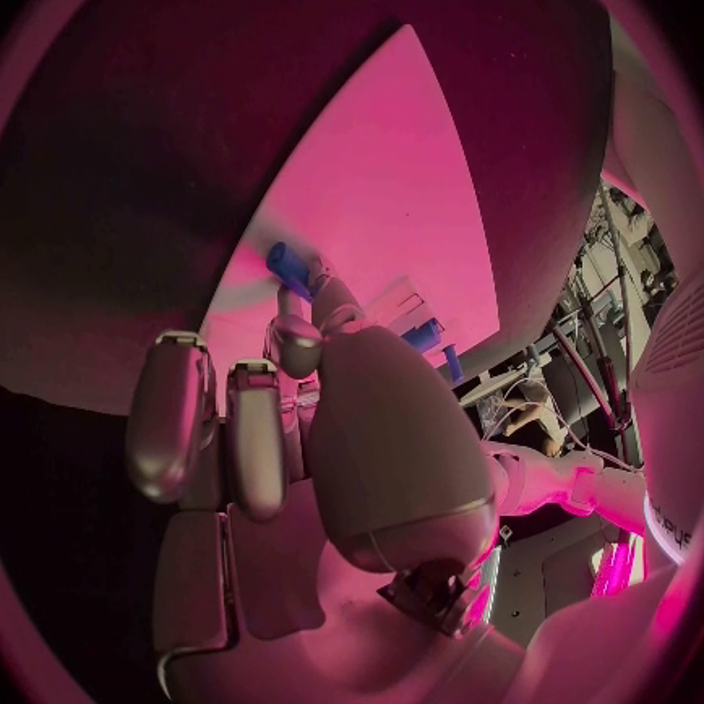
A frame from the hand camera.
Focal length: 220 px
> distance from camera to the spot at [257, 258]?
109 mm.
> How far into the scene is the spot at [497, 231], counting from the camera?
144 mm.
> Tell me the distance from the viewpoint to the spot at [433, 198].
109 mm.
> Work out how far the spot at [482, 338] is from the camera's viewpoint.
340 mm.
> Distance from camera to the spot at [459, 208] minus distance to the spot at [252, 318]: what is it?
-28 mm.
